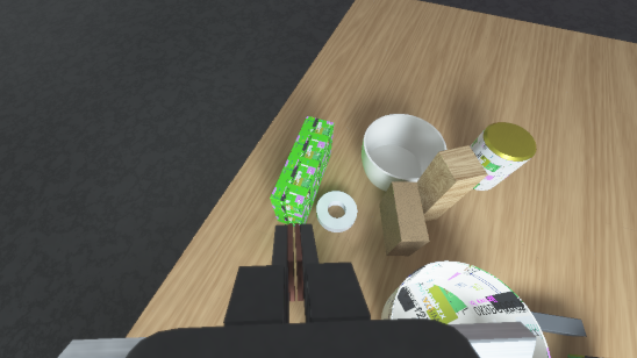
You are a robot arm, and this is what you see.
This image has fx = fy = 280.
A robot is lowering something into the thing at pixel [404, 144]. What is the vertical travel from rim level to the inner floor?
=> Roughly 8 centimetres.
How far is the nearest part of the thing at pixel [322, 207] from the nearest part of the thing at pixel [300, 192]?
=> Roughly 1 centimetre.
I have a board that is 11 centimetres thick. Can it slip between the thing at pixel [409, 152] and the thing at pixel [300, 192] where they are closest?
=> No.
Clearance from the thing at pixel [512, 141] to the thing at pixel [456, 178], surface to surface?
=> Roughly 7 centimetres.
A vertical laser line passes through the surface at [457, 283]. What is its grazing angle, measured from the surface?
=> Roughly 6°.
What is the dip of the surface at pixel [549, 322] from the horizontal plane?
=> Roughly 0°.
